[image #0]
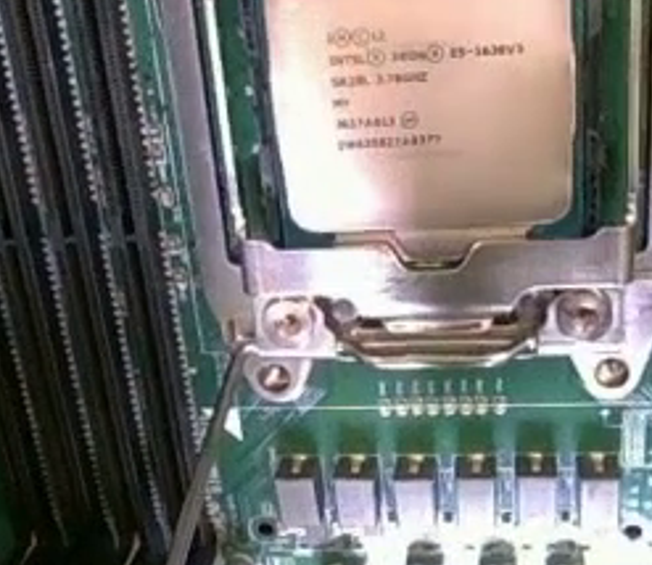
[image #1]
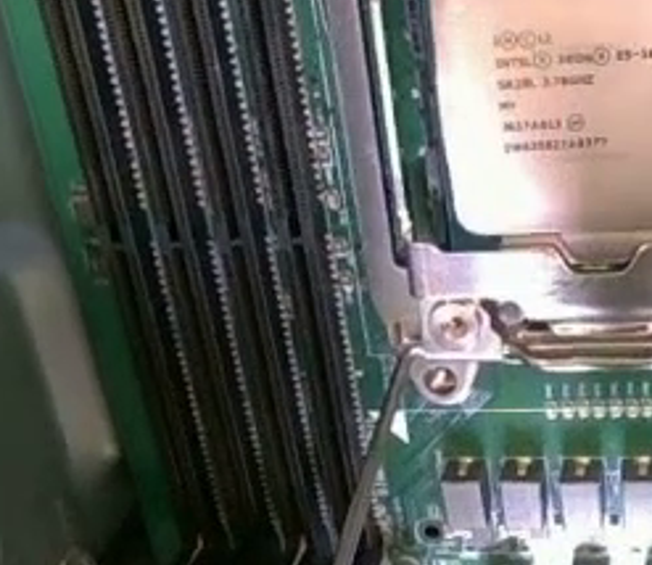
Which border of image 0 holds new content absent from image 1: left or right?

right

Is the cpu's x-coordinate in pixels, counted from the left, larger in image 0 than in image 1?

no

